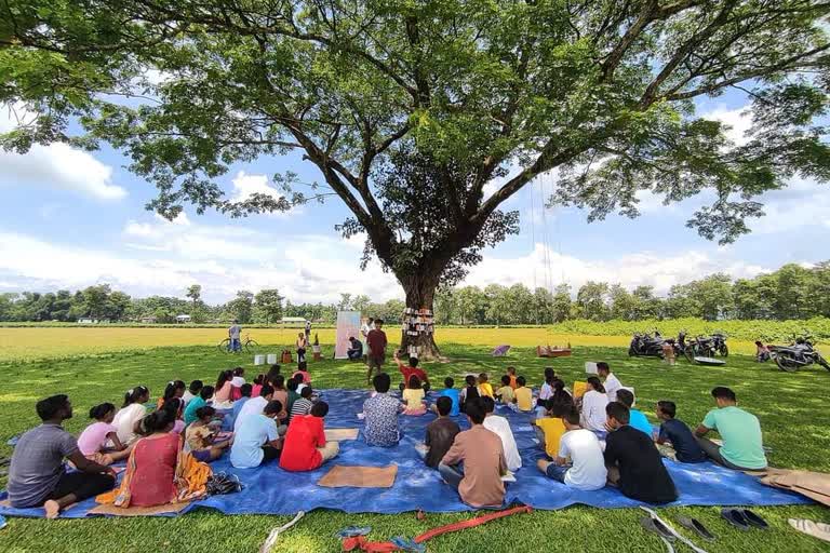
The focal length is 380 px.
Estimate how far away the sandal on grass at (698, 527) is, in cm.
366.6
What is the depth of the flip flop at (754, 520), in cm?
377.0
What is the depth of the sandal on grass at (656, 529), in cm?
367.4
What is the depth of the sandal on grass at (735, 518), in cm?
383.4
